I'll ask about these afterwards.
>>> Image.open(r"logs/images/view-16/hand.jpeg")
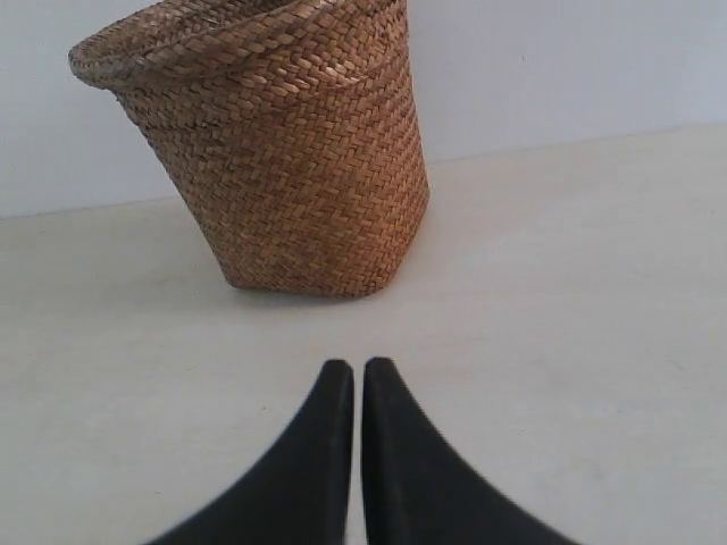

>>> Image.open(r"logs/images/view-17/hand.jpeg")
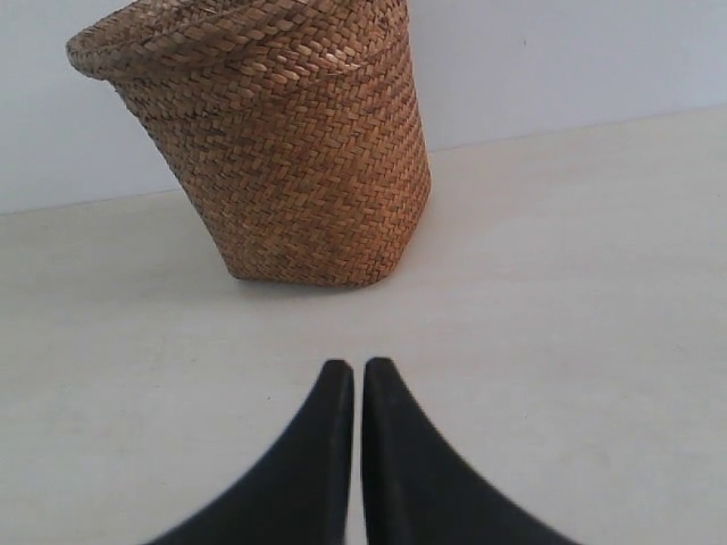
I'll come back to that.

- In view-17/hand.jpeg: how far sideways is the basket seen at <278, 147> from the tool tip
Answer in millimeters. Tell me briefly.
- Maybe 52 millimeters left.
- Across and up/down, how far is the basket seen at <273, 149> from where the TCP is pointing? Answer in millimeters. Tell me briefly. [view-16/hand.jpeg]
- The move is 55 millimeters left and 4 millimeters up.
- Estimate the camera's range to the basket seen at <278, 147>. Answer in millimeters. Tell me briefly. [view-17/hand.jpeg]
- I'd say 376 millimeters.
